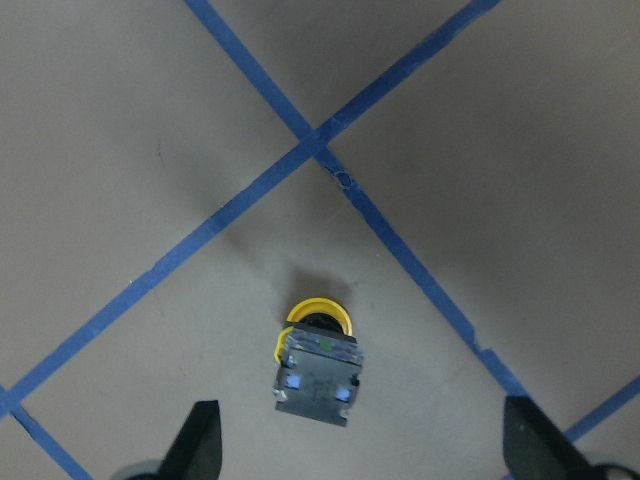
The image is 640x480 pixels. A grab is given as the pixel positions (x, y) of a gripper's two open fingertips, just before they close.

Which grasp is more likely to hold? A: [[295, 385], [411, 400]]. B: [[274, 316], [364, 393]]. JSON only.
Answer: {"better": "B", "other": "finger_hits_object"}

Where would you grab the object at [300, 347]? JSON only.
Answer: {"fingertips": [[258, 347], [374, 370]]}

